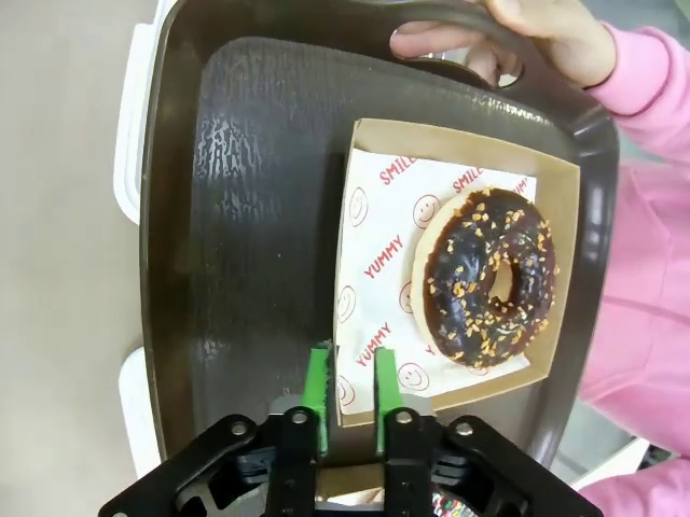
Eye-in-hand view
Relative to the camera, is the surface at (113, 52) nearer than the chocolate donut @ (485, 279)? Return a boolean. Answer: false
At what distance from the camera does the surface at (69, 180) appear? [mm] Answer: 284mm
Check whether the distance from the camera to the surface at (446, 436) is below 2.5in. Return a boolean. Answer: false
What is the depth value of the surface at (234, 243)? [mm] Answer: 173mm
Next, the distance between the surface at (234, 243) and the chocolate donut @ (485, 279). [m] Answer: 0.12m
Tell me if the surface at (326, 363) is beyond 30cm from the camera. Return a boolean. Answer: false
